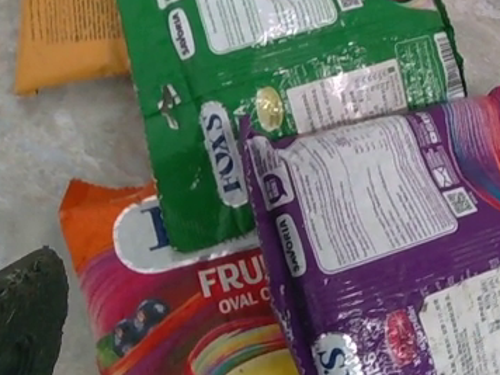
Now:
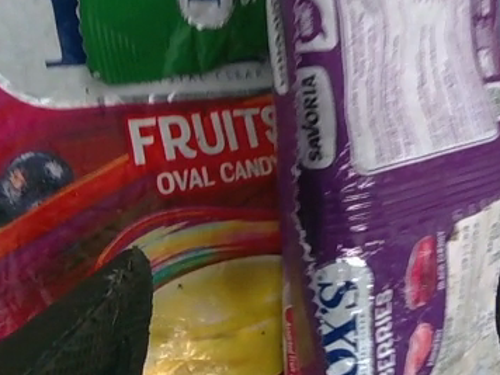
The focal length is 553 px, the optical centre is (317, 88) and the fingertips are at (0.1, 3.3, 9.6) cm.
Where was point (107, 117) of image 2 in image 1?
[185, 272]
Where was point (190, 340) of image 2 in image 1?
out of view
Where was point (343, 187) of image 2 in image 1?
[315, 285]
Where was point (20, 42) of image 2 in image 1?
[136, 240]
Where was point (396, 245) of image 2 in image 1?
[369, 319]
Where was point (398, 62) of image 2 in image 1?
[348, 196]
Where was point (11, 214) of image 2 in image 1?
[140, 337]
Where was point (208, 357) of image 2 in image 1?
out of view
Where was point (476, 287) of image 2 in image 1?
[481, 350]
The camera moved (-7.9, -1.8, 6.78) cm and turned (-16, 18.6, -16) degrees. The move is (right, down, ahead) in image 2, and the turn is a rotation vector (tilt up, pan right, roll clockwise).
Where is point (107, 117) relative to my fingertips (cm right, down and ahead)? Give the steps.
In image 1: (185, 272)
Lens distortion: small
Corrected for the turn = (185, 272) rotated by (16, -18.6, 16) degrees = (-47, 53)
Parallax in x = -47 − 107 = -154 px
Pixels from centre = -47 − 317 = -364 px
Depth = (focal length × move right − pixels from centre × move ahead) ÷ parallax = (553 × (-7.9) − (-364) × 6.78) ÷ (-154) = (-4368.7 − (-2467.92)) ÷ (-154) = -1900.78 ÷ (-154) = 12.3 cm
Right of the camera = (x − centre x) × depth ÷ focal length = (107 − 317) × 12.3 ÷ 553 = -4.7 cm
Down from the camera = (y − centre y) × depth ÷ focal length = (117 − 88) × 12.3 ÷ 553 = 0.6 cm
From the fingertips = (right, down, depth) − fingertips = (-4.7, 0.6, 12.3) − (0.1, 3.3, 9.6) = (-4.8, -2.7, 2.7) cm
Would closing now pinch that exact spot? no
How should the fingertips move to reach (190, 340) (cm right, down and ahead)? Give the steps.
In image 1: out of view, so can't triangulate
Estimated depth ≈ 12.3 cm
Right of the camera = (x − centre x) × depth ÷ focal length = (190 − 317) × 12.3 ÷ 553 = -2.8 cm
Down from the camera = (y − centre y) × depth ÷ focal length = (340 − 88) × 12.3 ÷ 553 = 5.6 cm
From the fingertips = (right, down, depth) − fingertips = (-2.8, 5.6, 12.3) − (0.1, 3.3, 9.6) = (-2.9, 2.3, 2.7) cm
Would closing now pinch that exact spot? no
